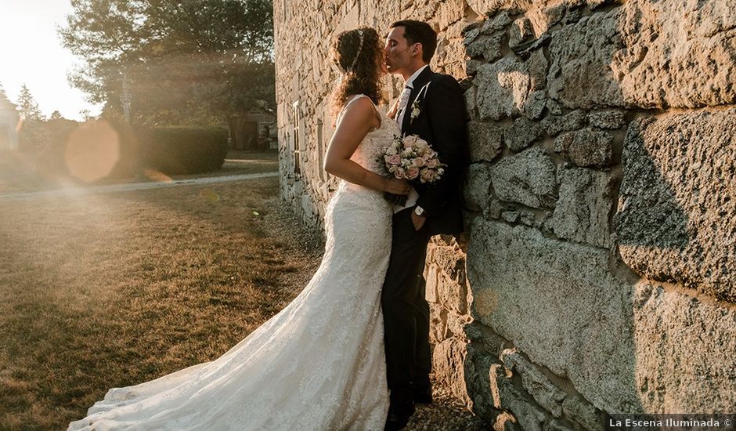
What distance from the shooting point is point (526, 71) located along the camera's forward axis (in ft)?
7.55

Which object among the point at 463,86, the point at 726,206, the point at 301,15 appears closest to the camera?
the point at 726,206

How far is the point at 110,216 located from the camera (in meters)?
10.3

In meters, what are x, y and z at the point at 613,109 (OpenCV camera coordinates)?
(0.83, -0.36, 1.85)

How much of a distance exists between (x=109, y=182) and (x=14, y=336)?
12.8 meters

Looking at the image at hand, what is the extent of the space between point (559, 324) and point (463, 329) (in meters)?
0.94

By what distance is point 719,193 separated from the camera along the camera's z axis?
146cm

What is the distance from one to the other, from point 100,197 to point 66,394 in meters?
10.6

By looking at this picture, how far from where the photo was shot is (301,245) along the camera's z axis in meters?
7.85

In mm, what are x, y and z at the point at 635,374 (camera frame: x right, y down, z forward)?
(864, 512, 1765)

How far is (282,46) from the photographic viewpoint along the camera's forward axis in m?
11.5

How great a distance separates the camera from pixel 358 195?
2.94 m

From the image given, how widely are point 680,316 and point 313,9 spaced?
6670 mm

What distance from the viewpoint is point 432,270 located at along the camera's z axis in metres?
3.44

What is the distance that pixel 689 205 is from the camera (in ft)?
5.08

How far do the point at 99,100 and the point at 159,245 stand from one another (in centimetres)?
2942

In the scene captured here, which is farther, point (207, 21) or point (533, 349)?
point (207, 21)

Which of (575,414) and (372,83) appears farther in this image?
(372,83)

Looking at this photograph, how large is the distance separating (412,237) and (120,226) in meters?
7.81

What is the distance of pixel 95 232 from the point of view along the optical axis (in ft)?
28.9

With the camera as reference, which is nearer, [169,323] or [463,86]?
[463,86]

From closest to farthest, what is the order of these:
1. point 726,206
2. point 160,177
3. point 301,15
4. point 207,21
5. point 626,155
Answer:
point 726,206, point 626,155, point 301,15, point 160,177, point 207,21

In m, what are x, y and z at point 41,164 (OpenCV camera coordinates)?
(-10.78, -1.69, 18.02)
